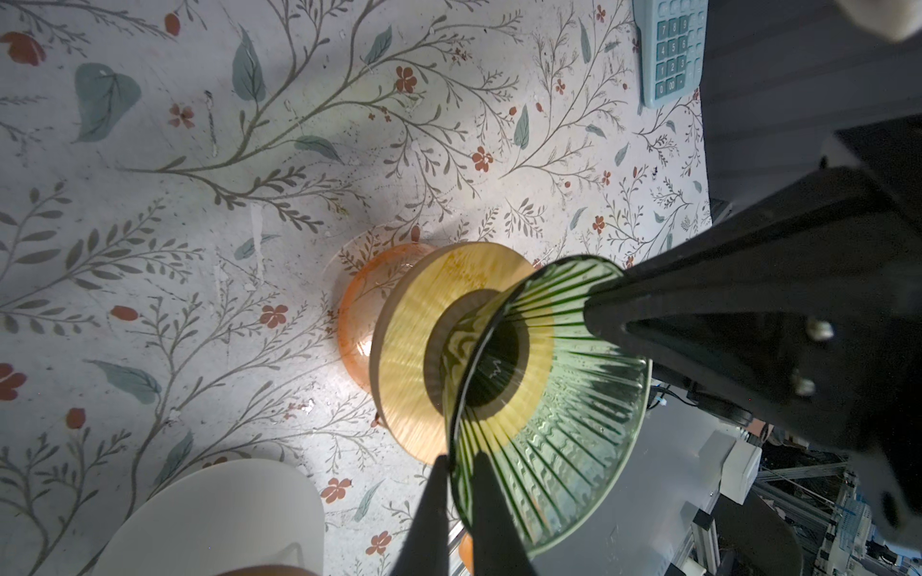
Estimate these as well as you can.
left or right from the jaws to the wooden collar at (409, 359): left
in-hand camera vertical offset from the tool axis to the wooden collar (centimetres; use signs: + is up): 0.4
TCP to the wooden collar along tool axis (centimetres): 4.5
